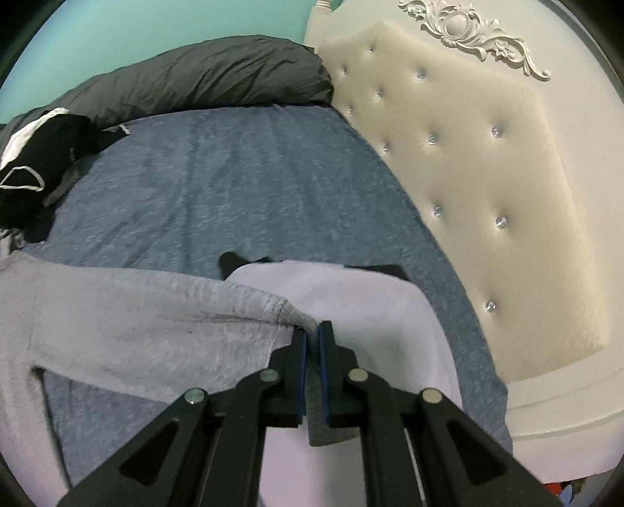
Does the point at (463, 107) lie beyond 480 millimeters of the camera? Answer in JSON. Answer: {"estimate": false}
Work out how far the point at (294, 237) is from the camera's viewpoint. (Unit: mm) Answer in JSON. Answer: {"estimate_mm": 372}
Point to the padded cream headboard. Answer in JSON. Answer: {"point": [468, 163]}
